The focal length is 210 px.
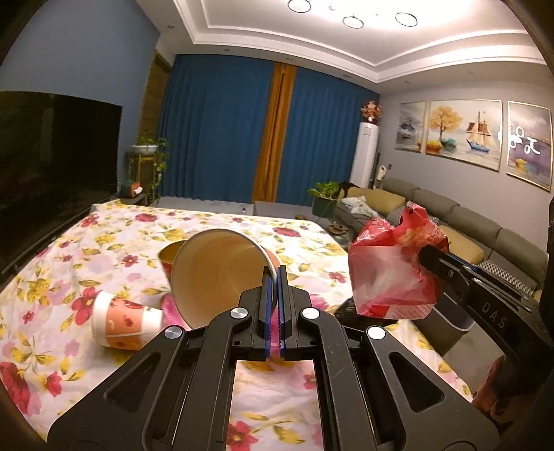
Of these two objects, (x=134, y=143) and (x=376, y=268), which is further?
(x=134, y=143)

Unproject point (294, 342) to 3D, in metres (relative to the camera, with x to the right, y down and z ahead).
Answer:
(0.008, 0.045, 0.069)

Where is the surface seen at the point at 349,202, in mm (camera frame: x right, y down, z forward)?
(975, -240, 2609)

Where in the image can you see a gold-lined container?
[171, 252]

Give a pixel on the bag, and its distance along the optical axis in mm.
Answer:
[395, 274], 146 mm

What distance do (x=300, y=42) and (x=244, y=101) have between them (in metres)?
1.30

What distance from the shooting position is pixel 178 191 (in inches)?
125.66

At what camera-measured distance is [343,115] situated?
3210mm

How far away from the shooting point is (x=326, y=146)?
3363 millimetres

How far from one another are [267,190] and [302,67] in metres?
2.24

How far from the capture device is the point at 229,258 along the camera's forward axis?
0.482ft

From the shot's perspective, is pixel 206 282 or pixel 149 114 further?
pixel 149 114

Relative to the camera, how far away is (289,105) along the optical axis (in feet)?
10.01

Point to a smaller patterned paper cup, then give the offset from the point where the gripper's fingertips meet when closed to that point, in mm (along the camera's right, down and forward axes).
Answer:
(125, 324), offset (-159, 76, 32)

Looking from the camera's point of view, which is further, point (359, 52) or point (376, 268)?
point (359, 52)

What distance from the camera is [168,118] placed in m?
2.78

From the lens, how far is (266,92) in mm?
2930

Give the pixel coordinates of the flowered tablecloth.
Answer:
(45, 278)

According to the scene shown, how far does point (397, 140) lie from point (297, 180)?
6.049ft

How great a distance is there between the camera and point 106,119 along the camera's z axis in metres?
1.14

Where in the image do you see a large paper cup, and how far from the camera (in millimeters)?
(215, 274), 144 millimeters

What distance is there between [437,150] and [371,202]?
1230 mm
